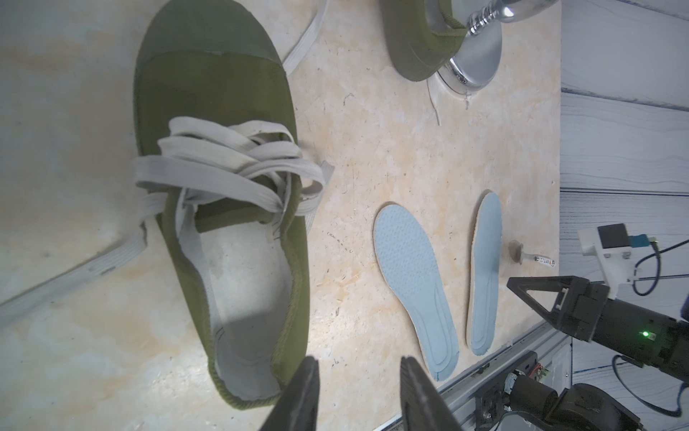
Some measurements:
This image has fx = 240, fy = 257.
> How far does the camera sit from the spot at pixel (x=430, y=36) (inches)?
Somewhere near 9.5 in.
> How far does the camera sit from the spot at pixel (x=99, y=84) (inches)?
Somewhere near 6.1 in.
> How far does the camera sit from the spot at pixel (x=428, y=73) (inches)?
Somewhere near 10.8 in.
